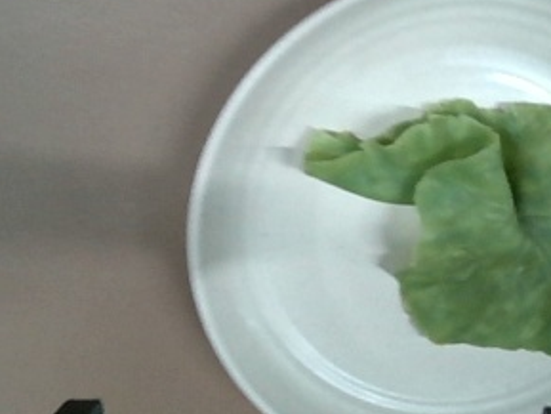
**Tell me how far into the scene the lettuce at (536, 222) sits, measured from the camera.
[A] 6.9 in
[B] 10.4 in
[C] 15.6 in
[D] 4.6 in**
[B] 10.4 in

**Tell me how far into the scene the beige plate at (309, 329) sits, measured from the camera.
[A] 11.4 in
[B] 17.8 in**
[A] 11.4 in

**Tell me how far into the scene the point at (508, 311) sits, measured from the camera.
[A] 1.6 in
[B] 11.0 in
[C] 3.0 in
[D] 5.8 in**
[B] 11.0 in

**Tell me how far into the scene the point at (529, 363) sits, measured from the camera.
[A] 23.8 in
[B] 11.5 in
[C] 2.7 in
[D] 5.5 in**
[B] 11.5 in

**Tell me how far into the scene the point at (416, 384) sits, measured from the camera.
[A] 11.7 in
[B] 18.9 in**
[A] 11.7 in

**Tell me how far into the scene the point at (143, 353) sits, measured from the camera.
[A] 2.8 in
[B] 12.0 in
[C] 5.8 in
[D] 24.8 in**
[B] 12.0 in

